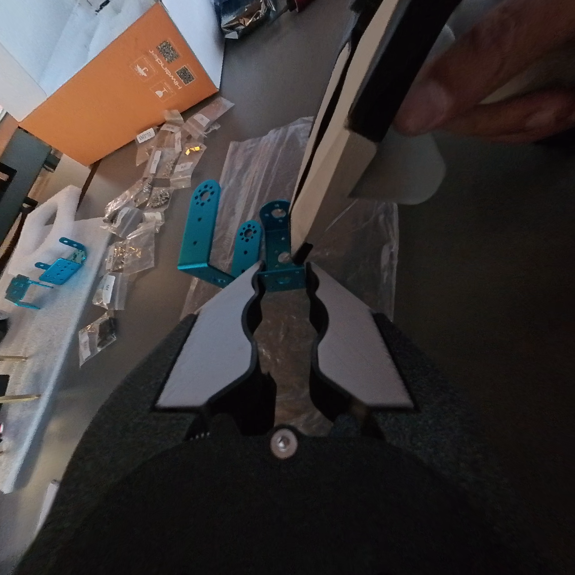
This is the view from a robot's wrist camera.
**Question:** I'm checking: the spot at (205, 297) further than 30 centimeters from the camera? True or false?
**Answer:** false

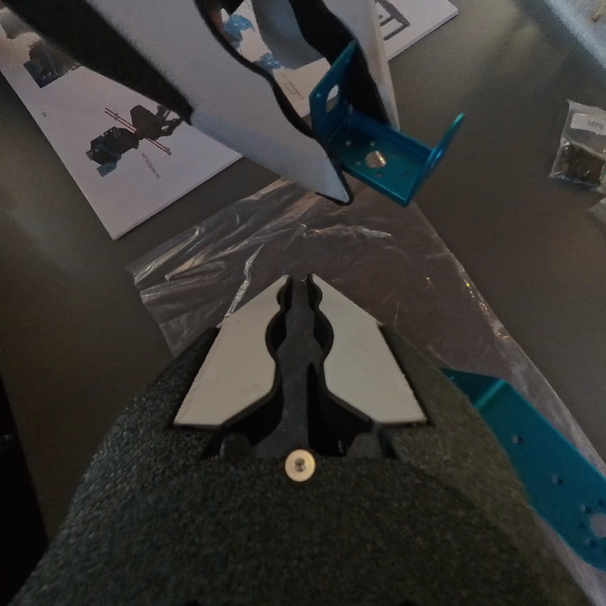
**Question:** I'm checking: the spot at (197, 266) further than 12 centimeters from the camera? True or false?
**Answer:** true

